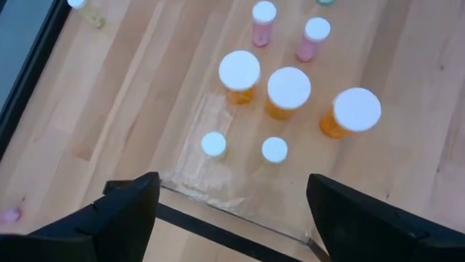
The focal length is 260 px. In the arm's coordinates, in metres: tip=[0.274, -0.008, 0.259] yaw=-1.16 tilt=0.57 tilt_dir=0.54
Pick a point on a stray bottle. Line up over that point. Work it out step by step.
Stray bottle: pixel (97, 23)
Where the gripper would land: (234, 197)
Gap right in the picture ≈ -0.222 m
Gap up in the picture ≈ 0.285 m
Picture right, in the arm's axes = (cos(yaw), sin(yaw)) = (cos(-1.16), sin(-1.16)) = (0.399, -0.917)
Picture up, in the arm's axes = (-sin(yaw), cos(yaw)) = (0.917, 0.399)
Move = gap right × picture right + gap up × picture up = -0.222 × (0.399, -0.917) + 0.285 × (0.917, 0.399) = (0.173, 0.317) m
Goal = tip + move = (0.274, -0.008) + (0.173, 0.317) = (0.447, 0.309) m
Length of the move = √(0.173² + 0.317²) = 0.361 m
Lined up to begin with (within 0.02 m)? 0.361 ≥ 0.02, so no
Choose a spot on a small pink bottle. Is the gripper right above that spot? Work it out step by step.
Small pink bottle: pixel (317, 28)
Where the gripper would land: (234, 197)
Gap right in the picture ≈ 0.096 m
Gap up in the picture ≈ 0.181 m
Picture right, in the arm's axes = (cos(yaw), sin(yaw)) = (cos(-1.16), sin(-1.16)) = (0.399, -0.917)
Picture up, in the arm's axes = (-sin(yaw), cos(yaw)) = (0.917, 0.399)
Move = gap right × picture right + gap up × picture up = 0.096 × (0.399, -0.917) + 0.181 × (0.917, 0.399) = (0.204, -0.016) m
Goal = tip + move = (0.274, -0.008) + (0.204, -0.016) = (0.478, -0.024) m
Length of the move = √(0.204² + (-0.016)²) = 0.205 m
Lined up (within 0.02 m)? 0.205 ≥ 0.02, so no
